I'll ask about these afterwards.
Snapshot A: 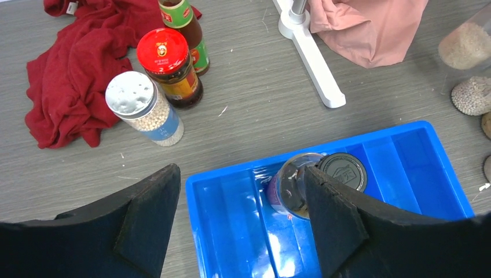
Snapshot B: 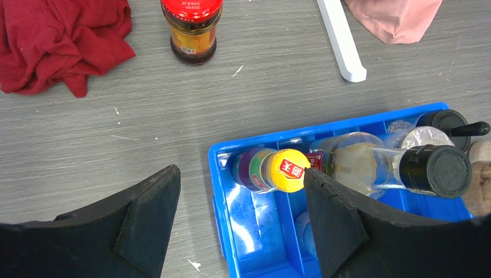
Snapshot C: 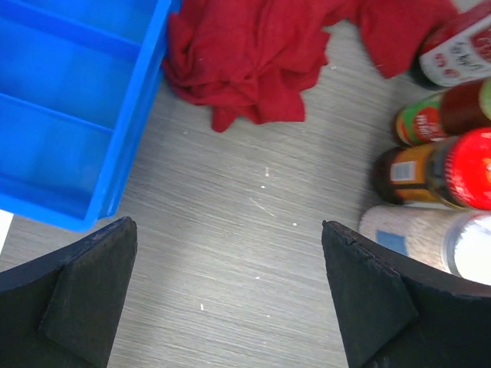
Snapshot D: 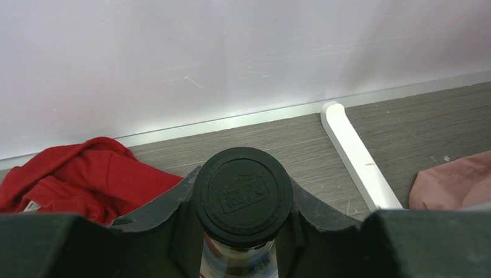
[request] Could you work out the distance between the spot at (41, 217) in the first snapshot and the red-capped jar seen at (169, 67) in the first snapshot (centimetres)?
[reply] roughly 32.7 centimetres
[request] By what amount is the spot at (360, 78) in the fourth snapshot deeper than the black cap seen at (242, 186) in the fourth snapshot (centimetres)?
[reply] Estimated 29.5 centimetres.
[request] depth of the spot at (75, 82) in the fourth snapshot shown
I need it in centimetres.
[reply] 27.6 centimetres, roughly.
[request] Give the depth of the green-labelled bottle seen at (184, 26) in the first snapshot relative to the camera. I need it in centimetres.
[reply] It's 33.7 centimetres away.
